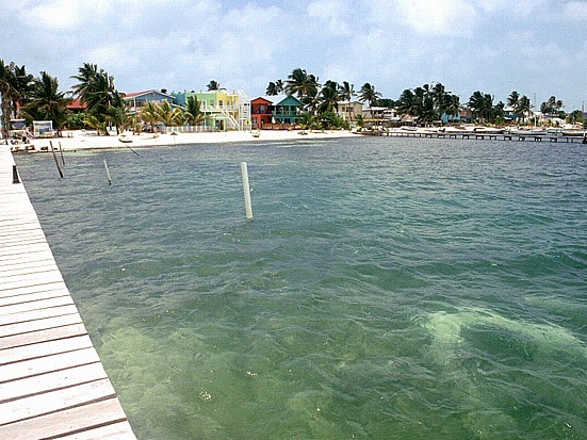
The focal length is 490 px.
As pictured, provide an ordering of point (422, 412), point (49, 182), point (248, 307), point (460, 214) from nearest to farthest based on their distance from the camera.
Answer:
point (422, 412) → point (248, 307) → point (460, 214) → point (49, 182)

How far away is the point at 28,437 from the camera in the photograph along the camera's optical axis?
3.62m

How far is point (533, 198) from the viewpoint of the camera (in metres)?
24.9

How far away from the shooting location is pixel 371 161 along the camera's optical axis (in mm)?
47990

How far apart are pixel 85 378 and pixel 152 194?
2196 cm

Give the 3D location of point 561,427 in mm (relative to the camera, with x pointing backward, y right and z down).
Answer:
(-6142, 3385, 2620)

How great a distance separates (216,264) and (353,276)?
355 centimetres

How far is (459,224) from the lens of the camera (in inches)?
718

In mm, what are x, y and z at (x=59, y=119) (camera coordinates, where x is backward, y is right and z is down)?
(-73194, -35016, -14961)

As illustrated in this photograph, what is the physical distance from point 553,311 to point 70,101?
77872 millimetres

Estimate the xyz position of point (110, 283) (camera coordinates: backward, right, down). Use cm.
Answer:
(-1114, -417, 145)

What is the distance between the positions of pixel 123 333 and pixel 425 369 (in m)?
5.13

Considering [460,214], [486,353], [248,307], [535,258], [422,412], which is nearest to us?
[422,412]

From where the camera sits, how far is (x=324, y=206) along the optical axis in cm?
2202

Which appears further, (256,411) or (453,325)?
(453,325)

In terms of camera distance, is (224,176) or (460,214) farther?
(224,176)

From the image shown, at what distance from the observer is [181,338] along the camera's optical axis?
8417 mm

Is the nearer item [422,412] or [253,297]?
[422,412]

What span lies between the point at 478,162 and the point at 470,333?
4186 cm

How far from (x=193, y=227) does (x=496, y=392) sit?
40.9ft

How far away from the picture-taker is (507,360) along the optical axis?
7692mm

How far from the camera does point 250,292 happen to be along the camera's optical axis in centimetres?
1063

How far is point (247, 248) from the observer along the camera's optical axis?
1432 cm
